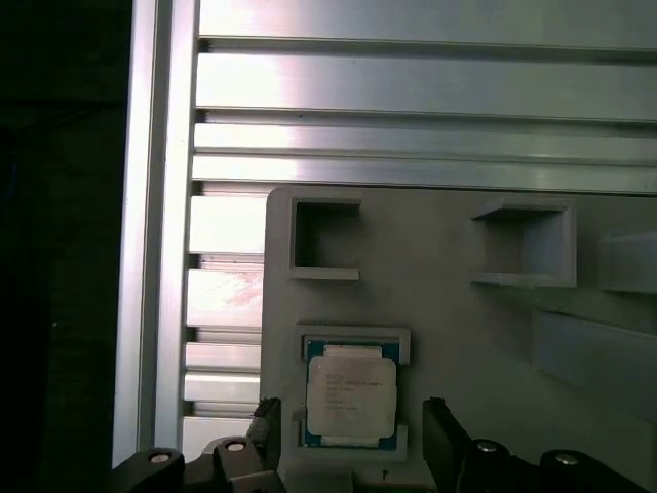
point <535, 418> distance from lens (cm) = 21.0
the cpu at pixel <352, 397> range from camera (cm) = 19.5
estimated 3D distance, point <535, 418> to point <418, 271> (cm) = 9.8
